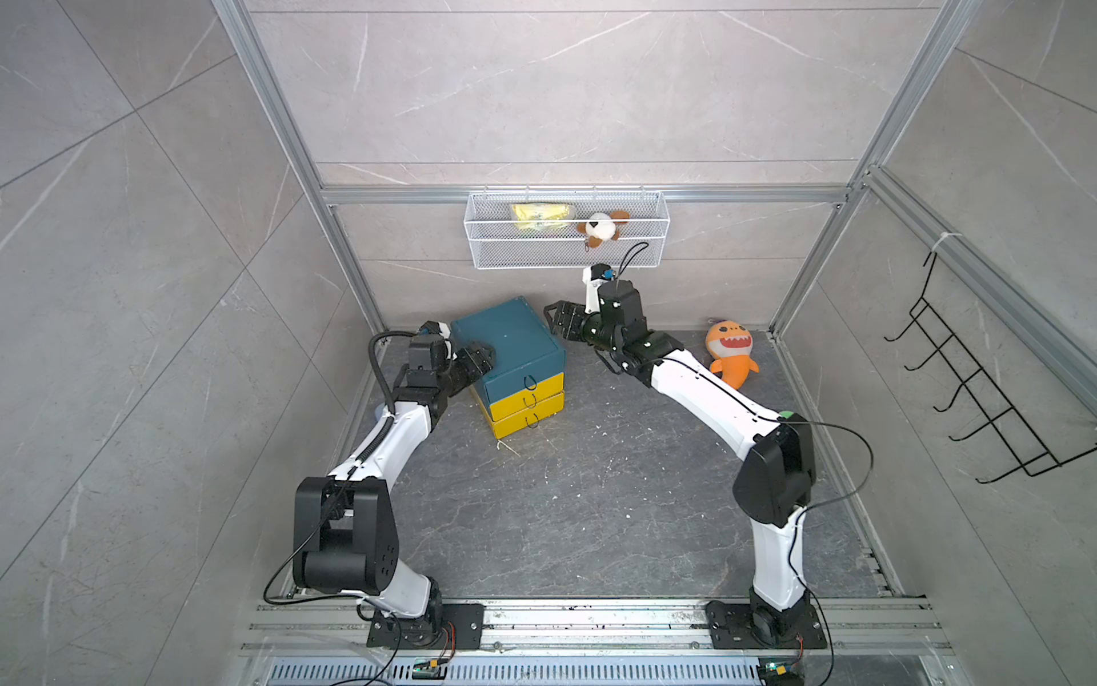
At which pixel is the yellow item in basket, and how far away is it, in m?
(527, 216), 0.855 m
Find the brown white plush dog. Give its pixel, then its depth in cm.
(599, 228), 87.3 cm
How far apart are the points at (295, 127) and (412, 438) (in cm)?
70.9
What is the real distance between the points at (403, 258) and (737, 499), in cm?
94.8
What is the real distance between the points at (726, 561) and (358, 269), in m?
1.103
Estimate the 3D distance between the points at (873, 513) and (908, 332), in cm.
40.6
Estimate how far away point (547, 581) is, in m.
0.804
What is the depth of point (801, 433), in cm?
52.5
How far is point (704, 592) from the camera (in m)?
0.792
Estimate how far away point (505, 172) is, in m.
0.912
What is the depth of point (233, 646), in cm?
72.2
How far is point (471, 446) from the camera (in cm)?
99.2
